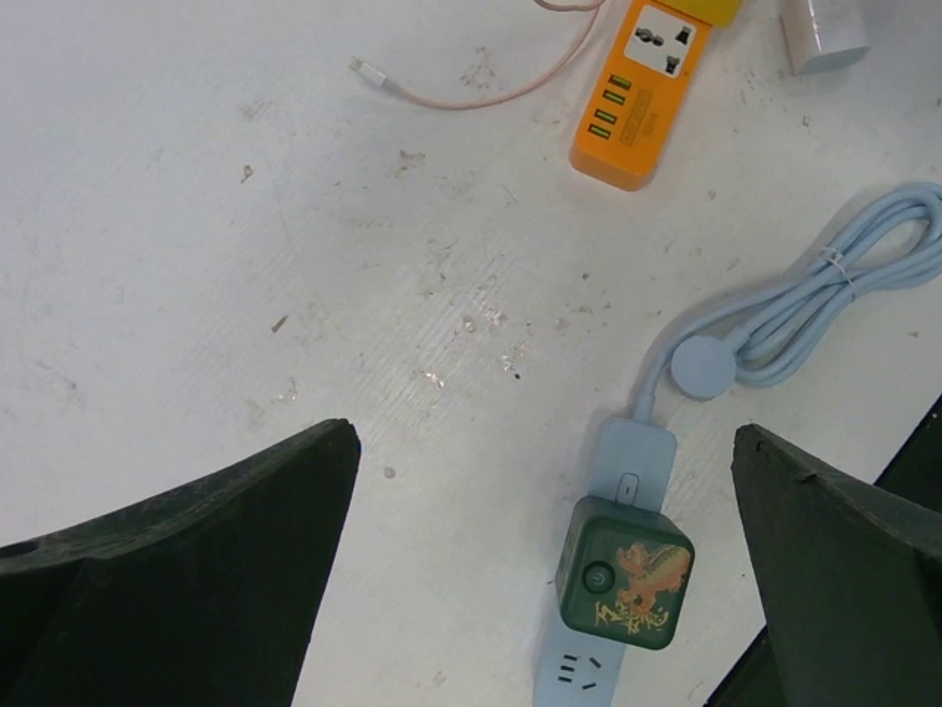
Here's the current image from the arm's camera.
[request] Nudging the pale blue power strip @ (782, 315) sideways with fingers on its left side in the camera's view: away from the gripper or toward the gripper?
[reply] away from the gripper
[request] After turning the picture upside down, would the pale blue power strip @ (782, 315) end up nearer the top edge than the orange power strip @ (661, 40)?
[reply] yes
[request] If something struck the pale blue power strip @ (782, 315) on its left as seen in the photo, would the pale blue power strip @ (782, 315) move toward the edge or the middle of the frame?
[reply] the edge
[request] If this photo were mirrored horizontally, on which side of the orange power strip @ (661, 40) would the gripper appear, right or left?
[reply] right
